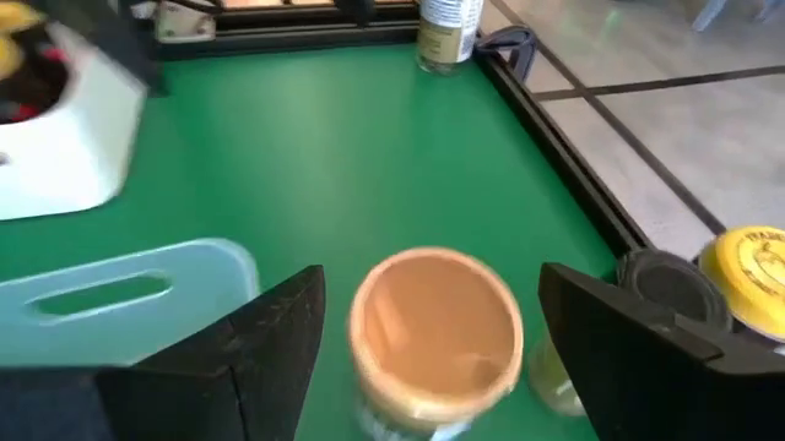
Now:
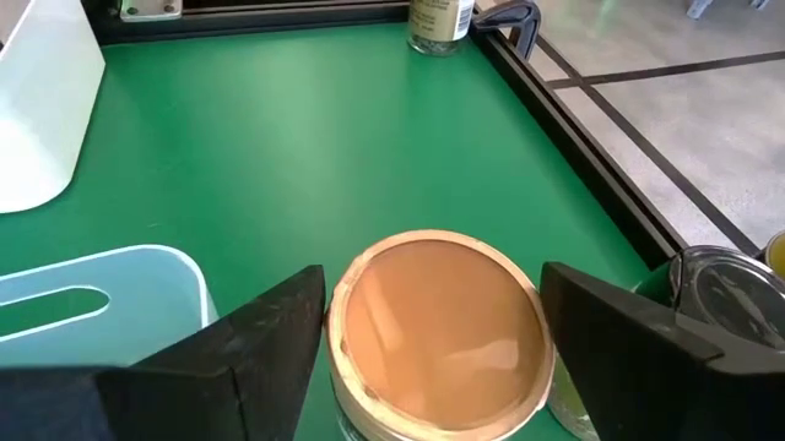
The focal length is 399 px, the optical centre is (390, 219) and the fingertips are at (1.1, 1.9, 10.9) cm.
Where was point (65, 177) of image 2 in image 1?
[120, 181]
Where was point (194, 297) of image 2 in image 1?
[239, 284]
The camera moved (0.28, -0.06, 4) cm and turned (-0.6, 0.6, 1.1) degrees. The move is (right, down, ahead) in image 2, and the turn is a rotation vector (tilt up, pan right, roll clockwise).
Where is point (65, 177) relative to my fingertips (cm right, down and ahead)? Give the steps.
In image 1: (120, 181)
Lens distortion: small
Corrected for the turn = (120, 181) rotated by (0.6, -0.6, -1.1) degrees = (113, 182)
Shift in x = 113 - 65 = 48 px
Pixels from centre = 113 - 390 = -277 px
Depth = (focal length * move right - pixels from centre * move ahead) / shift = (399 * 0.28 - (-277) * 4) / 48 = (111.72 - (-1108)) / 48 = 1219.72 / 48 = 25.4 cm
Right of the camera ≈ -21.0 cm
Down from the camera ≈ -2.7 cm
From the fingertips = (right, down, depth) - fingertips = (-21.0, -2.7, 25.4) - (1.1, 1.9, 10.9) = (-22.1, -4.6, 14.5) cm
Is that point where the fingertips would close? no
